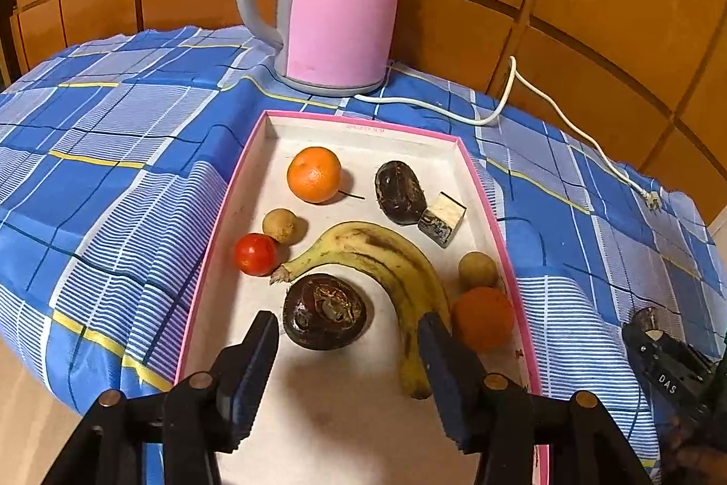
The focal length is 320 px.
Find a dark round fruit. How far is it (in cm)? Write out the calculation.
Location: (324, 313)
Opposite edges: (285, 300), (363, 326)
Size in pixels = sqrt((363 - 285)^2 + (326 - 300)^2) = 82 px
Physical size ≈ 4.4 cm
Depth = focal length * physical size / size in pixels = 320 * 4.4 / 82 = 17.2 cm
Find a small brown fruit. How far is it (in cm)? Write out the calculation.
Location: (280, 223)
Opposite edges: (262, 221), (295, 229)
Size in pixels = sqrt((295 - 262)^2 + (229 - 221)^2) = 34 px
Physical size ≈ 2.2 cm
Depth = focal length * physical size / size in pixels = 320 * 2.2 / 34 = 20.7 cm
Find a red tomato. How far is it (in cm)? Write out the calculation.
Location: (257, 259)
Opposite edges: (250, 233), (260, 276)
Size in pixels = sqrt((260 - 250)^2 + (276 - 233)^2) = 44 px
Physical size ≈ 2.6 cm
Depth = focal length * physical size / size in pixels = 320 * 2.6 / 44 = 18.9 cm
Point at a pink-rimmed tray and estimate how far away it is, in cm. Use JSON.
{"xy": [341, 458], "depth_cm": 13.5}
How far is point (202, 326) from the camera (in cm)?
15.3
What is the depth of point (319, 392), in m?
0.157
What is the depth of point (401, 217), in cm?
22.8
